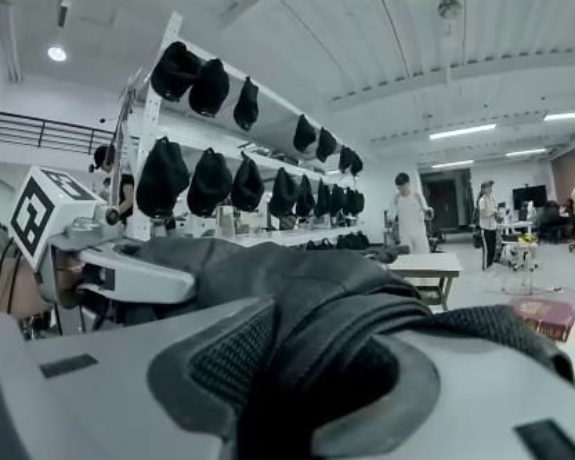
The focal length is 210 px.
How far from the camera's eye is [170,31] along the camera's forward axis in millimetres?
542

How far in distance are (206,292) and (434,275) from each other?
184.5cm

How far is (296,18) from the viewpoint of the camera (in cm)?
127.7

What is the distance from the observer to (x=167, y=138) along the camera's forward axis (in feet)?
1.98

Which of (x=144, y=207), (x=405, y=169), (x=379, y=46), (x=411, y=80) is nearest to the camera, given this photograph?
(x=144, y=207)

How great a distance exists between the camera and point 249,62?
6.136ft

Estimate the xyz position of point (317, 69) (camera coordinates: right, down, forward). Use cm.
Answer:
(33.7, -189.3, 200.8)

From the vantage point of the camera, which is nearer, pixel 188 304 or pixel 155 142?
pixel 188 304

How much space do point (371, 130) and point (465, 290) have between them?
3.33 metres

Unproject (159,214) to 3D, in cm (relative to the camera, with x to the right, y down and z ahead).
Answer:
(-40.3, -3.8, 60.7)

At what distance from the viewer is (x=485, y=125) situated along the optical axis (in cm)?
230.2

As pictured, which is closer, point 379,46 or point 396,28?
point 396,28

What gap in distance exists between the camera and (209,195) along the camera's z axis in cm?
69.8

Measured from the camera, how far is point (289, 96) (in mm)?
2574

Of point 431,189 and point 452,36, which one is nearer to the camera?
point 452,36

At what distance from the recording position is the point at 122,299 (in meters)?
0.14

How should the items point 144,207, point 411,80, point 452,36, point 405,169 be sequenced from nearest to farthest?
point 144,207
point 452,36
point 411,80
point 405,169

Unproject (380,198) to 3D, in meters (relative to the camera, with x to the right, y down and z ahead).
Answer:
(2.425, -0.783, 5.049)

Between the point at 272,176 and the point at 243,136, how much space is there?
646 millimetres

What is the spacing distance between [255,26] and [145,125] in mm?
1724

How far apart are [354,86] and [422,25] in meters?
1.21

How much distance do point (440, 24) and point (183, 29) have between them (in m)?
2.48

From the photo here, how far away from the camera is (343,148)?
69.82 inches
